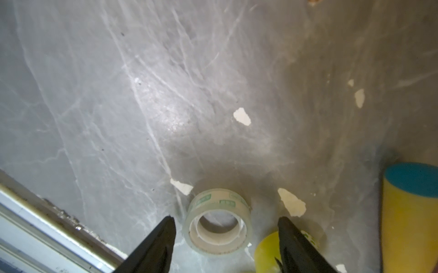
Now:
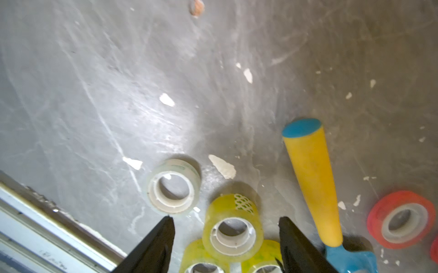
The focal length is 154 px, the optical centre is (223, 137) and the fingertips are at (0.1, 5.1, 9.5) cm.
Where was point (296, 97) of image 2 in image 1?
[411, 134]
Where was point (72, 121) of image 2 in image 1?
[110, 129]
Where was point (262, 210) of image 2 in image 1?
[323, 251]
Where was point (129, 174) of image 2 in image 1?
[174, 199]
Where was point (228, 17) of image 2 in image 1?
[359, 12]
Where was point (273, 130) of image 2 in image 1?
[367, 169]
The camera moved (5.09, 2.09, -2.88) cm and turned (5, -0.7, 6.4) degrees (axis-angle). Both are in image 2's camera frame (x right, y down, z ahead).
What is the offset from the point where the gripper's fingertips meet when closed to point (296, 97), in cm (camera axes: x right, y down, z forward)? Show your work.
Match in image 1: (411, 134)
Lens distortion: small
Corrected for the turn = (411, 134) rotated by (-5, 0.7, -6.4) degrees = (414, 126)
Shift in x = 414 - 296 = 118 px
Pixels from centre = 414 - 223 = 191 px
Depth = (focal length * move right - pixels from centre * move ahead) / shift = (154 * 5.09 - 191 * (-2.88)) / 118 = (783.86 - (-550.08)) / 118 = 1333.94 / 118 = 11.3 cm
Right of the camera ~ 5.3 cm
Down from the camera ~ -2.7 cm
From the fingertips = (right, down, depth) - fingertips = (5.3, -2.7, 11.3) - (0.1, 5.1, 9.5) = (5.2, -7.8, 1.8) cm
Between the fingers? no
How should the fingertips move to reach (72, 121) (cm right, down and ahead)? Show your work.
Match in image 1: (110, 129)
Lens distortion: small
Corrected for the turn = (110, 129) rotated by (-5, 0.7, -6.4) degrees = (113, 155)
Shift in x = 113 - 72 = 41 px
Pixels from centre = 113 - 223 = -110 px
Depth = (focal length * move right - pixels from centre * move ahead) / shift = (154 * 5.09 - (-110) * (-2.88)) / 41 = (783.86 - 316.8) / 41 = 467.06 / 41 = 11.4 cm
Right of the camera = (x - centre x) * depth / focal length = (72 - 223) * 11.4 / 154 = -11.2 cm
Down from the camera = (y - centre y) * depth / focal length = (121 - 137) * 11.4 / 154 = -1.2 cm
From the fingertips = (right, down, depth) - fingertips = (-11.2, -1.2, 11.4) - (0.1, 5.1, 9.5) = (-11.3, -6.3, 1.9) cm
Between the fingers? no
